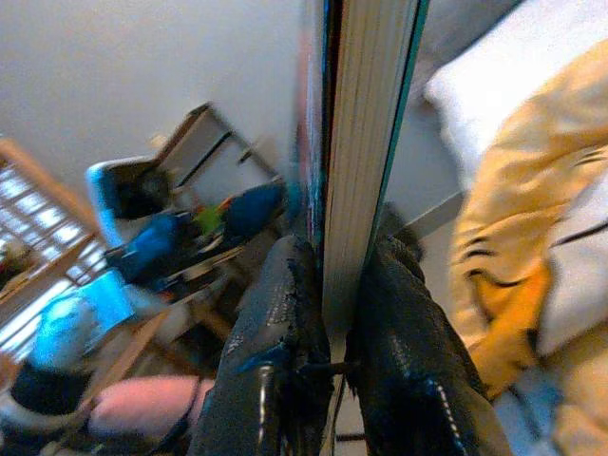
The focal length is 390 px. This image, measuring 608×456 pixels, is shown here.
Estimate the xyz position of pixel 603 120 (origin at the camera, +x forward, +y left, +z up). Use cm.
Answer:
(33.6, -26.5, 9.2)

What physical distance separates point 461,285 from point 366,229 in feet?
1.133

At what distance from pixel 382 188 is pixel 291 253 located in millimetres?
26

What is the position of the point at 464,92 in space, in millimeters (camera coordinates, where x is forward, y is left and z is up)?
(909, -384, 315)

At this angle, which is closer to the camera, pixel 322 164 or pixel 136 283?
pixel 322 164

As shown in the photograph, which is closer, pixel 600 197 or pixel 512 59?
pixel 600 197

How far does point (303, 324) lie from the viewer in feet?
0.210

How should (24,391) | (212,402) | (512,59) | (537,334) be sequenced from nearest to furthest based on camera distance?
(212,402) < (537,334) < (24,391) < (512,59)

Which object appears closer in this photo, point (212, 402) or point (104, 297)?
point (212, 402)

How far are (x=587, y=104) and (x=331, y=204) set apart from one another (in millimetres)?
387

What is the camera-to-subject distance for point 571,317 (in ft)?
0.802

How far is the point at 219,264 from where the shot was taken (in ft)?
0.948

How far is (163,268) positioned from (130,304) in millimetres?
46

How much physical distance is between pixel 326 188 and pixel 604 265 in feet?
0.836

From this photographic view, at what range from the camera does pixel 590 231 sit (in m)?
0.255

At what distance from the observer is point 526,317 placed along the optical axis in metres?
0.264

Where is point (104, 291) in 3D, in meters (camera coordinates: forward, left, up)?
(0.298, 0.154, -0.051)

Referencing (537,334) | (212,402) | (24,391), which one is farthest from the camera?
(24,391)

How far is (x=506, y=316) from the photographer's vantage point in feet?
0.914

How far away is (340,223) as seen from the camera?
0.217ft

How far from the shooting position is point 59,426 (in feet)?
1.087

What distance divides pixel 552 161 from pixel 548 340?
0.196 meters

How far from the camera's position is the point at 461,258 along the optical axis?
384 mm
